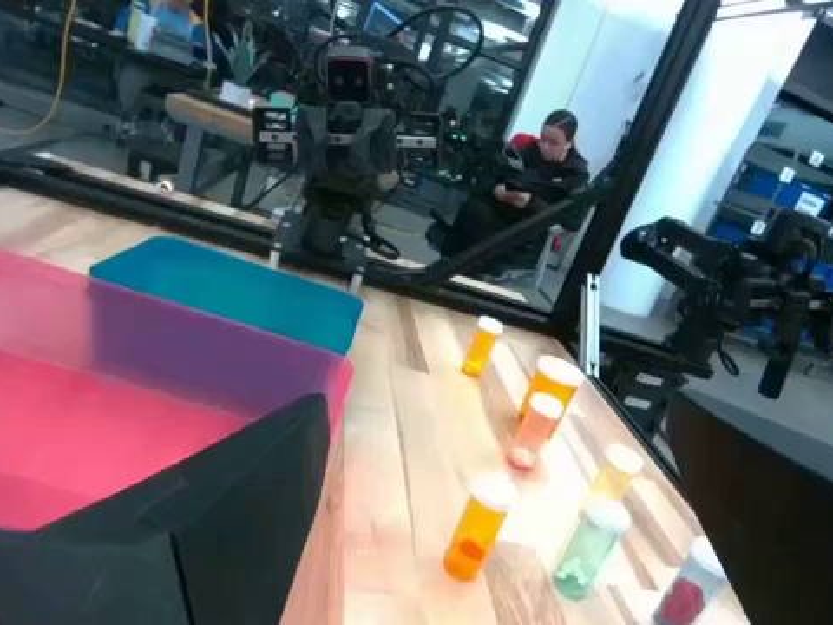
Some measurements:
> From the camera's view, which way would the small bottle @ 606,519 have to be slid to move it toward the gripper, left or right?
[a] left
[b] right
a
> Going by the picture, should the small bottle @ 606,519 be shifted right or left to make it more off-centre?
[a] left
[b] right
b
